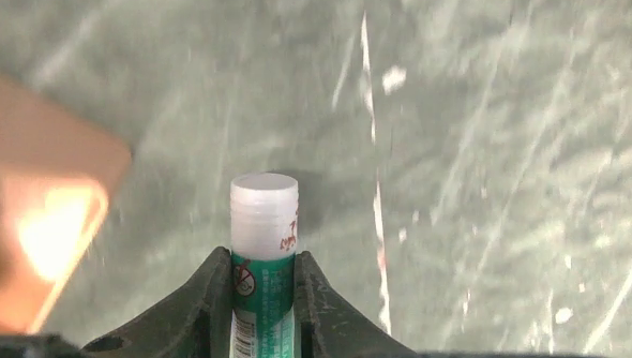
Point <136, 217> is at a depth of 15.7 cm.
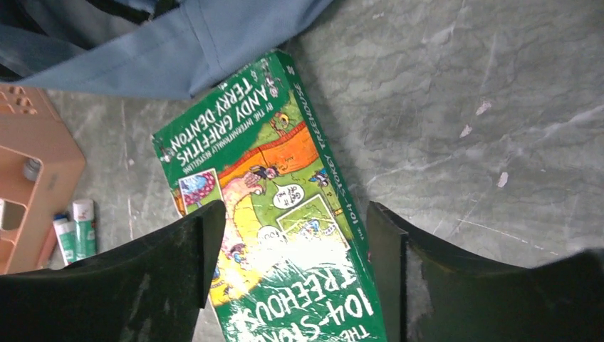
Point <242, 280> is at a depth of 22.6 cm.
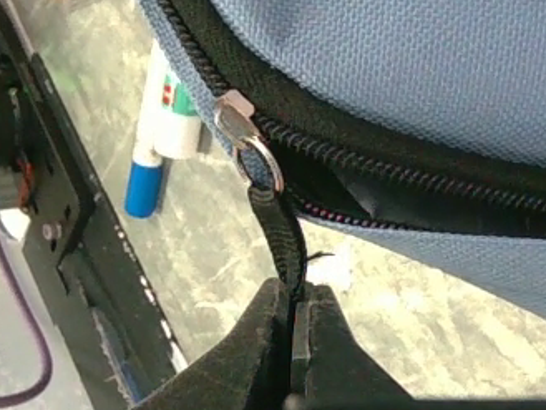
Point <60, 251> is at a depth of 46.3 cm.
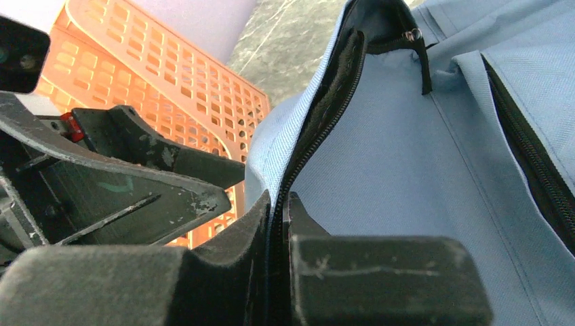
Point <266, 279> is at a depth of 9.4 cm.
